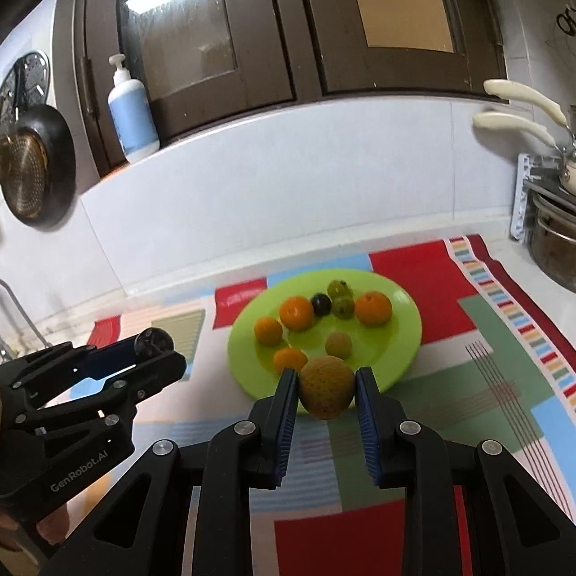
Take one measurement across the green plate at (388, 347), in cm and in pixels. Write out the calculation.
Actual size ≈ 21.7 cm
Opposite edges: (229, 337), (421, 326)
Apparent size = √((421 − 229)² + (337 − 326)²) = 192 px
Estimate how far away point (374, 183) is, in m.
0.364
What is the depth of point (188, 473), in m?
0.062
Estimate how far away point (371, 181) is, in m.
0.362
